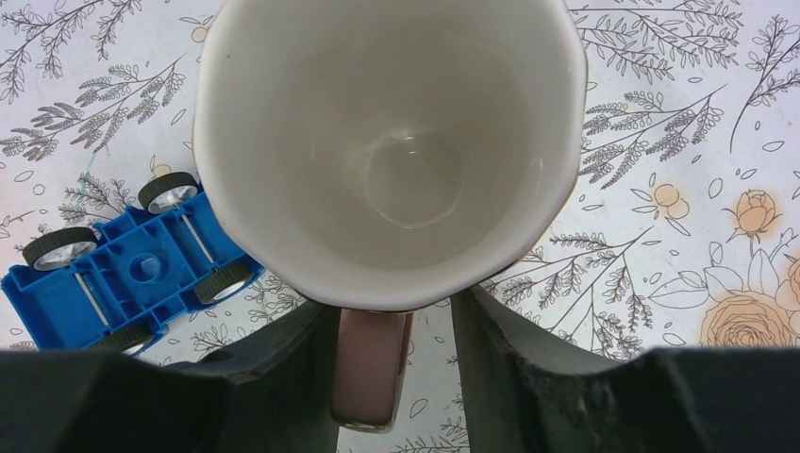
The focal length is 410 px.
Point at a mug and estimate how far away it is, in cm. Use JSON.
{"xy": [415, 217], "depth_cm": 15.5}
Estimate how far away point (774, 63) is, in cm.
18.2
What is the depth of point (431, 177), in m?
0.154
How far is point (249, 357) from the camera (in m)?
0.074
